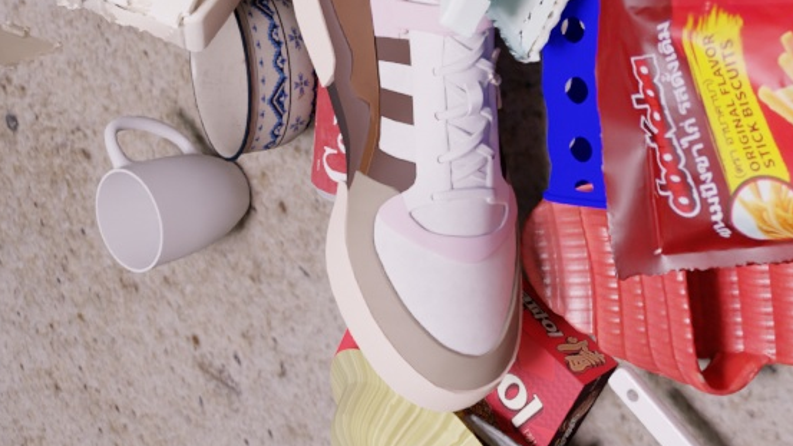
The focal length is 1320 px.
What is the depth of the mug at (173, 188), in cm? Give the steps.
Endpoints: (143, 116), (143, 272)
Physical size ≈ 10.8 cm
Size in the image = 272 − 116 = 156 px
Depth = focal length × physical size ÷ size in the image = 1320 × 10.8 ÷ 156 = 91.4 cm
